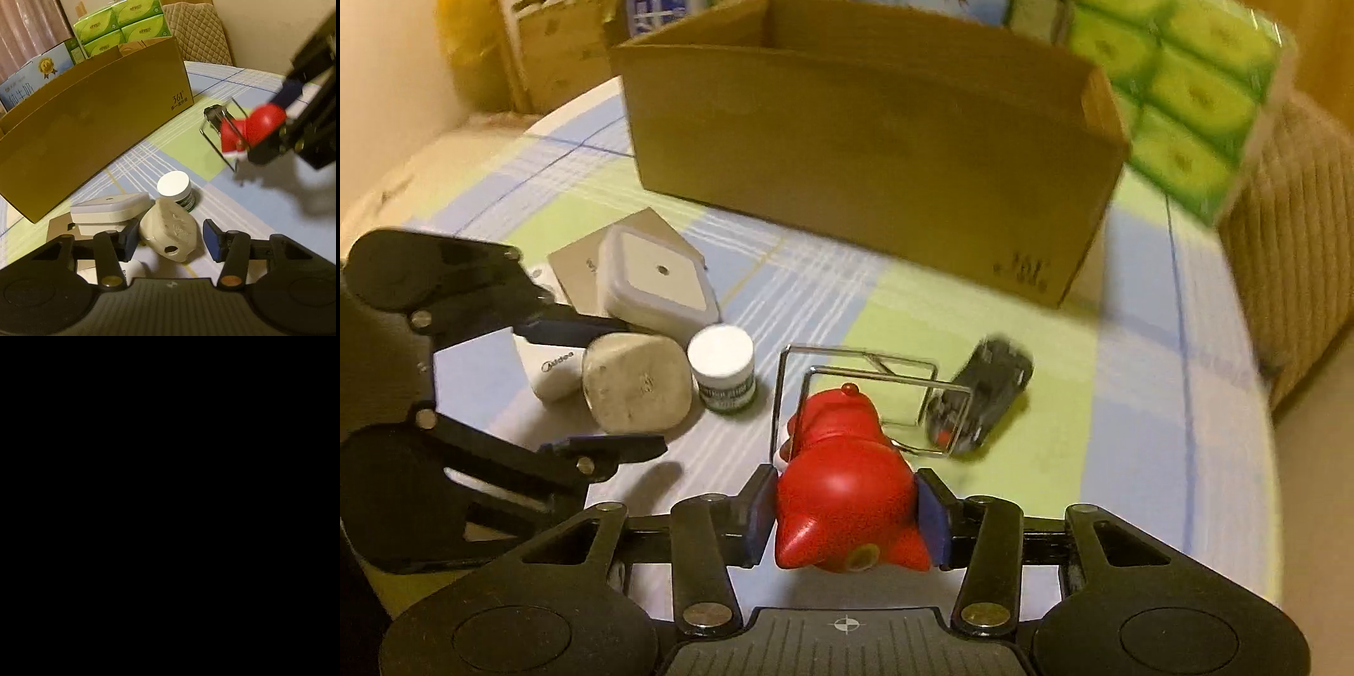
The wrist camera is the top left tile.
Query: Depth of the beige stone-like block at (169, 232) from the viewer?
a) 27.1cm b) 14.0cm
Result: b
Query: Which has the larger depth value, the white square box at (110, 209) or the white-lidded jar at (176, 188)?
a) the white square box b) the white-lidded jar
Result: b
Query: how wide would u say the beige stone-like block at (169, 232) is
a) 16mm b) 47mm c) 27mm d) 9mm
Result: b
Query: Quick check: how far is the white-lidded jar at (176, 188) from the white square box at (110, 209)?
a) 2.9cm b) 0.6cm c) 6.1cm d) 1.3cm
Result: c
